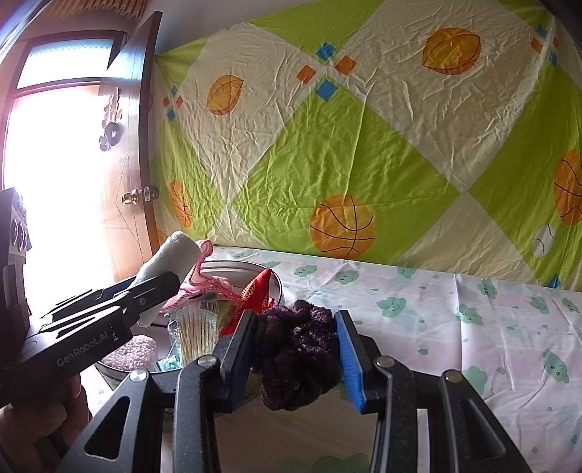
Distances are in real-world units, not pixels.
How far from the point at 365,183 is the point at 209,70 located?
1.868ft

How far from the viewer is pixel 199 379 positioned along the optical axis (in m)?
0.062

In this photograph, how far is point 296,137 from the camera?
47.5 centimetres

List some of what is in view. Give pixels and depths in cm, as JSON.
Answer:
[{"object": "towel", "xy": [173, 254], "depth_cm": 16.5}, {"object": "red packet", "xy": [257, 290], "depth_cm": 27.8}, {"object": "dark purple fuzzy scrunchie", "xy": [297, 352], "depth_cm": 9.8}, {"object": "basin", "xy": [245, 271], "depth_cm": 36.3}]

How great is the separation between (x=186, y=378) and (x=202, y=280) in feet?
0.606

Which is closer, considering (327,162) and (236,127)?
(327,162)

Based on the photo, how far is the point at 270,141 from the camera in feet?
1.668

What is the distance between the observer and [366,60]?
0.353 metres

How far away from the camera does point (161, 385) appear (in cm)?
6.1

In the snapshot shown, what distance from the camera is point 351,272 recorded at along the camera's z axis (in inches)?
18.10

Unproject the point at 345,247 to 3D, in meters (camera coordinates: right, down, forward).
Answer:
(0.118, 0.023, 0.502)

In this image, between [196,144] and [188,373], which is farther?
[196,144]

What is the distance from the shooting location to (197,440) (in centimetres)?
3.8

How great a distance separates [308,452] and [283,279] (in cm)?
34.3

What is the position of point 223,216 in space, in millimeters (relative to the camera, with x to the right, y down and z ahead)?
(-192, -59, 650)

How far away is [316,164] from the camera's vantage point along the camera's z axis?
46.9 cm

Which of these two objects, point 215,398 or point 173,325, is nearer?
point 215,398

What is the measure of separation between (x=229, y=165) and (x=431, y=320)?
56.3 cm
